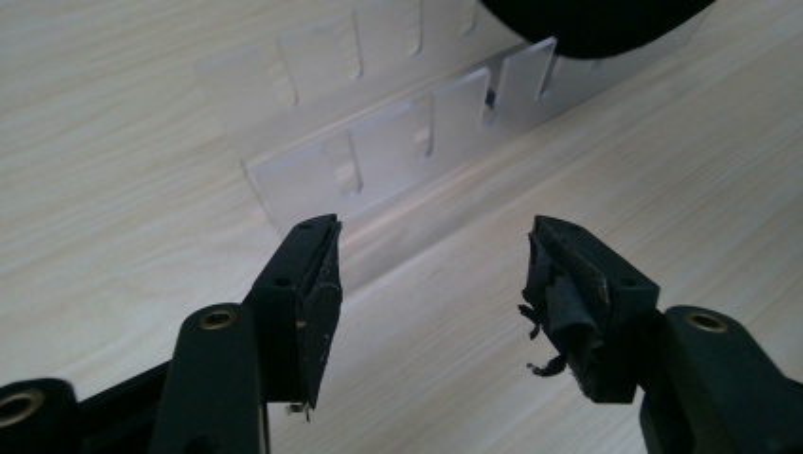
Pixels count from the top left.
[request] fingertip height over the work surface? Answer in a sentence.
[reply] The tips are 0.094 m up.
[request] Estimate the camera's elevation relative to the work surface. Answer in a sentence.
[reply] The camera is at 0.195 m.
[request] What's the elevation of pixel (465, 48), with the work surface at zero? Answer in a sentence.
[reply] Its height is 0.017 m.
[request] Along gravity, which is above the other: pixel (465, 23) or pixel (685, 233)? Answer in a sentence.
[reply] Pixel (465, 23) is higher.
